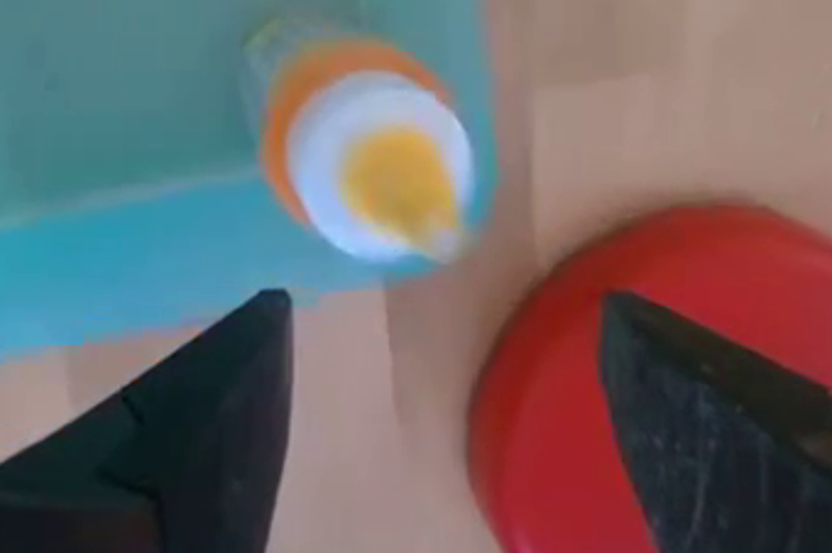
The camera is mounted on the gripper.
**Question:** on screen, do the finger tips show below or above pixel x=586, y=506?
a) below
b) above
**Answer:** b

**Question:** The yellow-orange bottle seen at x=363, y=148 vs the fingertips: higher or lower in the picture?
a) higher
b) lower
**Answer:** a

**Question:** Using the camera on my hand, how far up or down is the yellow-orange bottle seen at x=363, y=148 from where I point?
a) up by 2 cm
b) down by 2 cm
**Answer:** a

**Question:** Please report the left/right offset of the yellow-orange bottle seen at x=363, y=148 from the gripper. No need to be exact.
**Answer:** left by 1 cm

